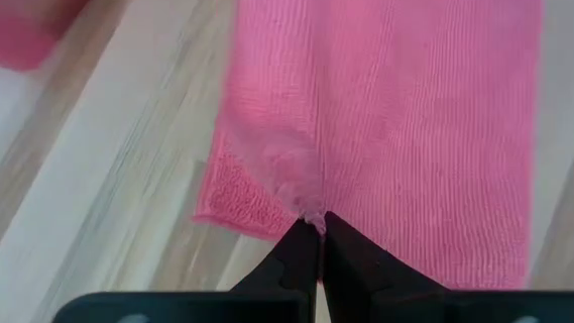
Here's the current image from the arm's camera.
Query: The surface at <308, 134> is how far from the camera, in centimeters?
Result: 15 cm
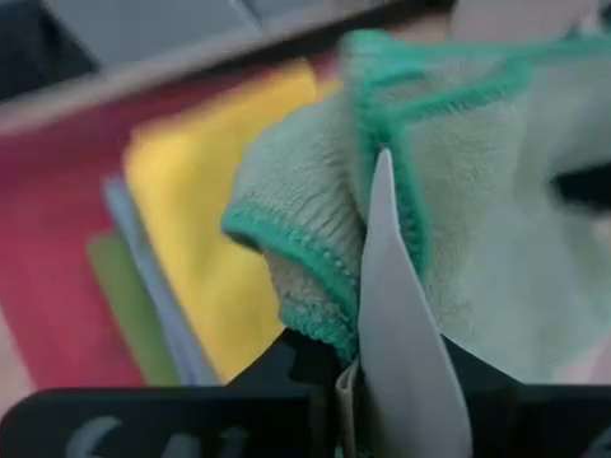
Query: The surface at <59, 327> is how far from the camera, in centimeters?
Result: 19 cm
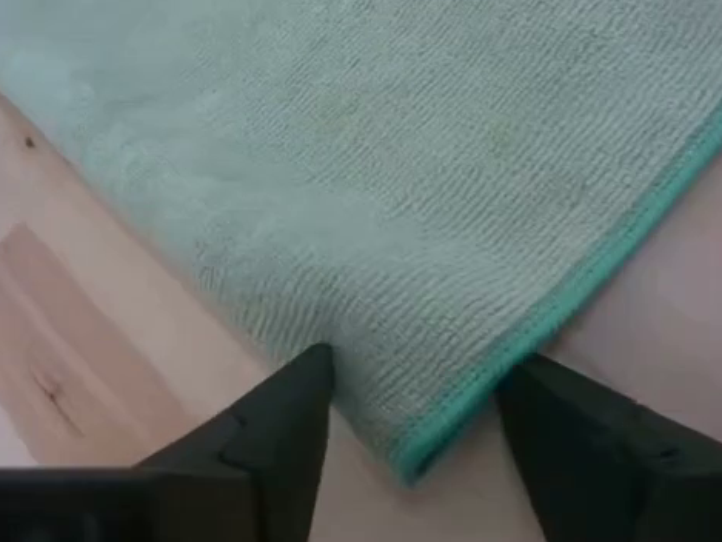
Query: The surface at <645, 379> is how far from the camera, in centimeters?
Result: 10 cm
